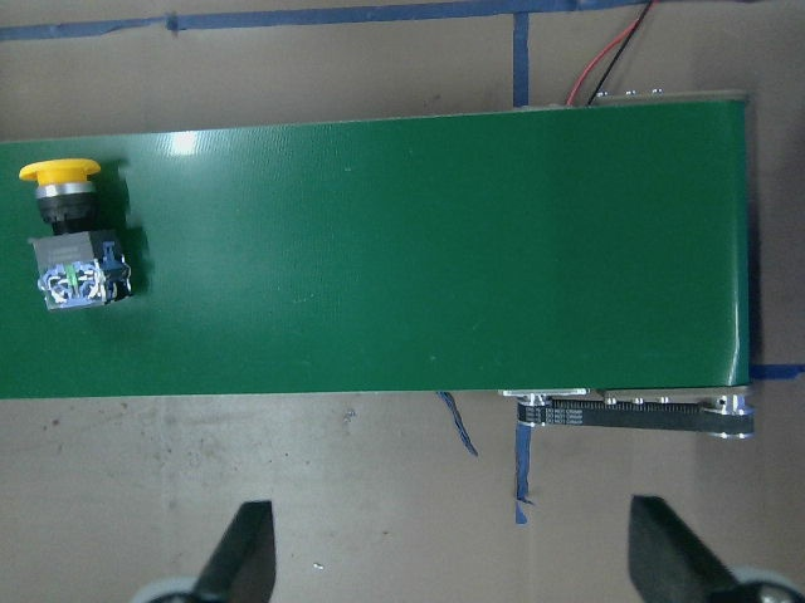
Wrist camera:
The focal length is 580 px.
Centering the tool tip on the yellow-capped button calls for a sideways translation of eight inches left.
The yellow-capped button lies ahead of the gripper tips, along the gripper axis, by six inches.
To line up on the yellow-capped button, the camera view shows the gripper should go up.
